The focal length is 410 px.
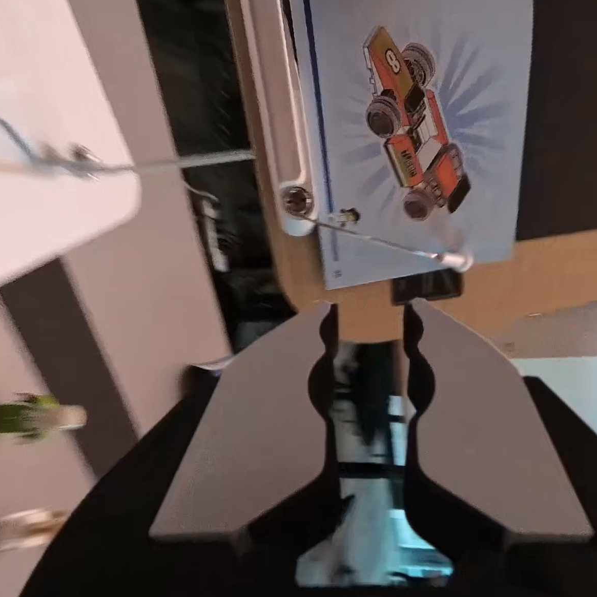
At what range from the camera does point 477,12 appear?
6.79 inches

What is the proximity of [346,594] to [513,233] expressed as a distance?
201 mm

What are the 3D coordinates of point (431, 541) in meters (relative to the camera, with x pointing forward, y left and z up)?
(0.068, -0.024, -0.044)

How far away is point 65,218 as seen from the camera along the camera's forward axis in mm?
286

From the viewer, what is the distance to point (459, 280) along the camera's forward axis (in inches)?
8.23

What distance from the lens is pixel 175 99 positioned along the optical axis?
1.662 meters

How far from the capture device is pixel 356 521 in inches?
141.98

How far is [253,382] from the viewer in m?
0.095

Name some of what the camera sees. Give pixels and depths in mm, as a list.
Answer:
- peg (457, 261): 197 mm
- bar (263, 54): 161 mm

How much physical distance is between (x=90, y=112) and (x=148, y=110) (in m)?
0.068

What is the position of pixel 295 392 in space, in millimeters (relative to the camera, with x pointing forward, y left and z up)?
(90, 0, -21)

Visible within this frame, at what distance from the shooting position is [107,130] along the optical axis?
322 mm

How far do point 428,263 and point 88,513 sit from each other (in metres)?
0.174

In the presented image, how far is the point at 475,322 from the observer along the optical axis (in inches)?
8.58
